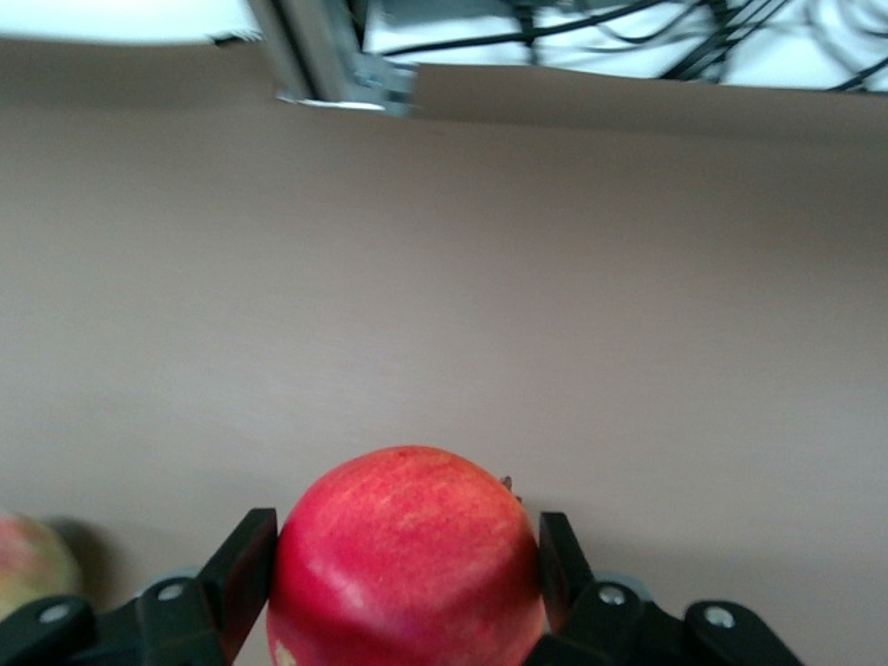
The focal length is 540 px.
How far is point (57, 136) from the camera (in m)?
0.360
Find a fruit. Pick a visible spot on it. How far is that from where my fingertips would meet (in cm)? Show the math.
Where the fingertips would meet: at (412, 530), depth ≈ 16.4 cm
Fruit: at (408, 555), depth ≈ 12.4 cm
Ahead = object depth − fingertip depth = 12.4 − 16.4 = -4.0 cm
Right of the fingertips ≈ 0.2 cm
Down from the fingertips ≈ -0.9 cm
Straight-line distance = √(ahead² + right² + down²) = √((-4.0)² + 0.2² + (-0.9)²) = 4.1 cm
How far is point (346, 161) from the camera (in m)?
0.343
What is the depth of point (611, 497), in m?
0.283
